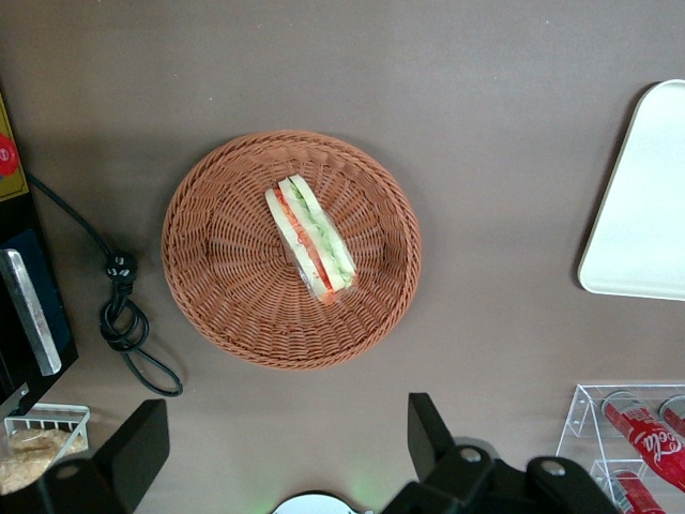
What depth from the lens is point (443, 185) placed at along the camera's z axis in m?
0.504

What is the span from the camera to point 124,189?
19.32 inches

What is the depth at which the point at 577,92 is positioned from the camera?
0.469m

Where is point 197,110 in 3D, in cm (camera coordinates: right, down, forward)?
(-16.5, -16.9, 46.1)

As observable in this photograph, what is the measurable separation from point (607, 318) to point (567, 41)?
1.222 ft

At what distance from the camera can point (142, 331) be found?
55.9 centimetres

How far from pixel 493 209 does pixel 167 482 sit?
66.1 cm

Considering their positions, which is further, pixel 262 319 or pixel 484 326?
pixel 484 326

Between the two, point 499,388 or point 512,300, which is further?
point 499,388

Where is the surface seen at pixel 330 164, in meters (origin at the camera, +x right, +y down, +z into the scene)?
(-0.017, -0.110, 0.466)

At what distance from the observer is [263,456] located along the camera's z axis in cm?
66.3

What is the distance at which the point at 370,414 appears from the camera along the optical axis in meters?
0.638

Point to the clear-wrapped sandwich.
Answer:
(310,237)

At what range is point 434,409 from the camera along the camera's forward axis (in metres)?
0.136

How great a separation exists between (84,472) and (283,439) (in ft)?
1.951

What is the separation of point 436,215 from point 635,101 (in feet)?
0.848

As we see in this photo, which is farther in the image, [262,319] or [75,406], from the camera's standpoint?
[75,406]

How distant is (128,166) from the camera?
481mm
